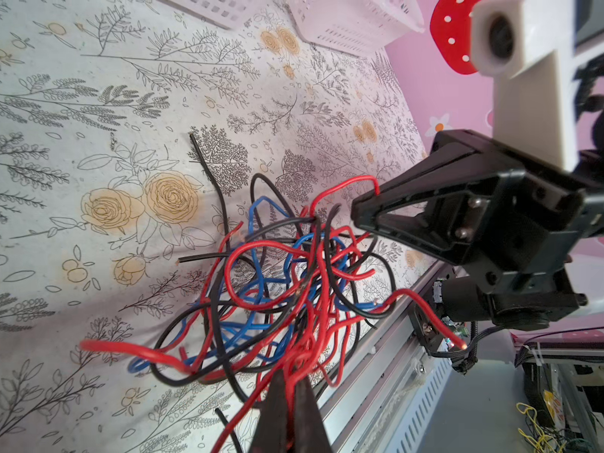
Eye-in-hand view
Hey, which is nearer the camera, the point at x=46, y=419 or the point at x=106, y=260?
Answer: the point at x=46, y=419
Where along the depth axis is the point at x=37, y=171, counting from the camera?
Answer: ~14.0 cm
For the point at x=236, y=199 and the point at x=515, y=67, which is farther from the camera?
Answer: the point at x=236, y=199
